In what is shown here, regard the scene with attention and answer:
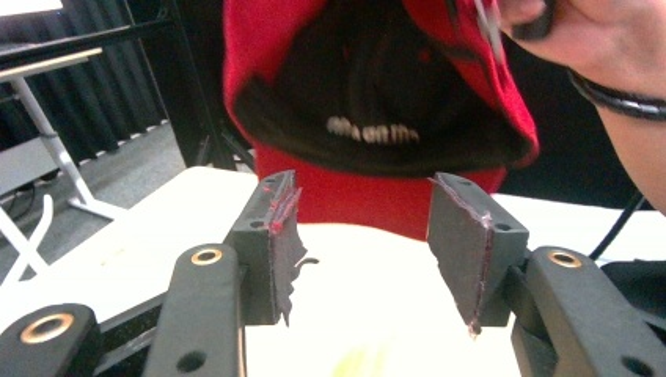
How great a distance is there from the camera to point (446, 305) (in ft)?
1.231

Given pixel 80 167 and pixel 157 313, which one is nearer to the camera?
pixel 157 313

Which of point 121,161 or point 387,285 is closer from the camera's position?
point 387,285

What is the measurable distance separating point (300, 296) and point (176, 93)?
4.313 ft

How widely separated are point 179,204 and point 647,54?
0.597m

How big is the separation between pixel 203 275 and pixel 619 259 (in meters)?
0.495

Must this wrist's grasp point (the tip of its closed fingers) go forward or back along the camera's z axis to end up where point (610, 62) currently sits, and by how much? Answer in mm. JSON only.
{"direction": "forward", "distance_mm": 114}

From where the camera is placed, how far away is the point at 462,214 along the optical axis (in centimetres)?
8.6

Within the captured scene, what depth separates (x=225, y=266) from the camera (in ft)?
0.220

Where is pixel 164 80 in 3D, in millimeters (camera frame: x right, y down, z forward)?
(-694, -445, 1393)

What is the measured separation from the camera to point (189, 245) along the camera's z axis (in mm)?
489

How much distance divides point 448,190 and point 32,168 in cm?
192.0

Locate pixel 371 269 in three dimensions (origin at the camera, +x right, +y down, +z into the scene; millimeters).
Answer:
(48, 100, 426)

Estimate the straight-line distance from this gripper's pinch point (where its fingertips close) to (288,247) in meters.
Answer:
0.035

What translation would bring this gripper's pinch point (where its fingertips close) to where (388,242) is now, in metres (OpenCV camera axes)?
(0.066, 0.066, 0.352)

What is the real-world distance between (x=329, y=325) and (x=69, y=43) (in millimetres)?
1192

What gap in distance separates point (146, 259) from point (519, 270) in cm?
50.3

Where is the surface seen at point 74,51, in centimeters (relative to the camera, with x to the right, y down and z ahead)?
(-80.2, -42.9, 104.9)

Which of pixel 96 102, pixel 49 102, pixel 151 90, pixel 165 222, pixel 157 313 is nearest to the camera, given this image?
pixel 157 313

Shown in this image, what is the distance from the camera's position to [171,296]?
59 mm

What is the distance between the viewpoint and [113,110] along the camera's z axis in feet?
7.063

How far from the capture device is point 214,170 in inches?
26.43

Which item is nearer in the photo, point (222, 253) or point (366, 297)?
point (222, 253)

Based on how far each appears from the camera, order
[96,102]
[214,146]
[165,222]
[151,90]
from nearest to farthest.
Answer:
[165,222] < [214,146] < [96,102] < [151,90]

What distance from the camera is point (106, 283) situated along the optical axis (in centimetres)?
43.9

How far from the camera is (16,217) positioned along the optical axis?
64.59 inches

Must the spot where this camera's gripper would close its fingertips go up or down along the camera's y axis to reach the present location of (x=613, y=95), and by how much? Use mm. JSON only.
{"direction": "up", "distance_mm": 75}
